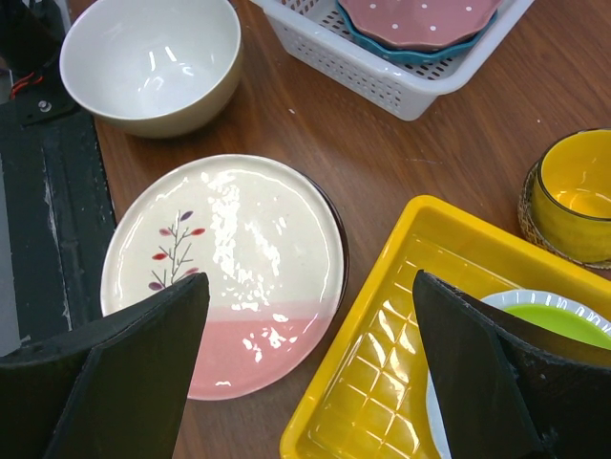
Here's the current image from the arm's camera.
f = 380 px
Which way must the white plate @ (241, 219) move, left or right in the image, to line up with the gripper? right
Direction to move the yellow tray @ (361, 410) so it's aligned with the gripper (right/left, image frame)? left
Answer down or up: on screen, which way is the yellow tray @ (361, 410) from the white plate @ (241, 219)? down
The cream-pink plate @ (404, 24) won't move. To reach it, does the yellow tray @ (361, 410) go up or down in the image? up
